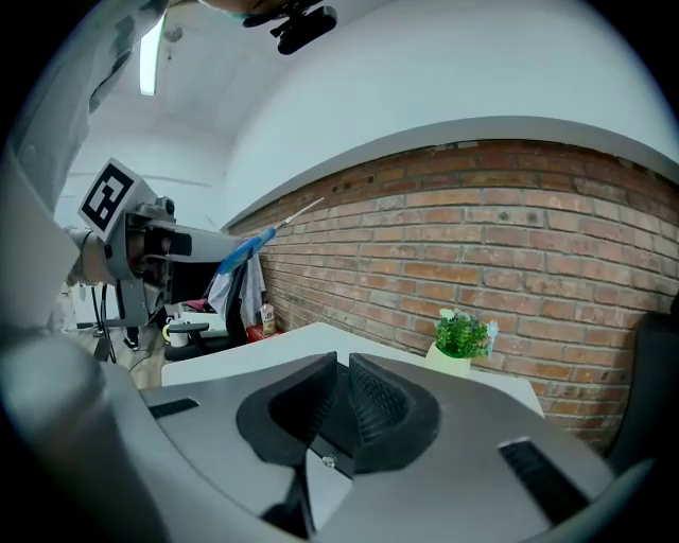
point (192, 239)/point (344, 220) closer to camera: point (192, 239)
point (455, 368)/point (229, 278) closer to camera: point (455, 368)
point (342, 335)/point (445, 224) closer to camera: point (445, 224)
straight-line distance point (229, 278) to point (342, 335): 98.7 centimetres
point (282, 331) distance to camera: 109.9 centimetres
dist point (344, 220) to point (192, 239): 64.9 centimetres
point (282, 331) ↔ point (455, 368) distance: 107.5 centimetres
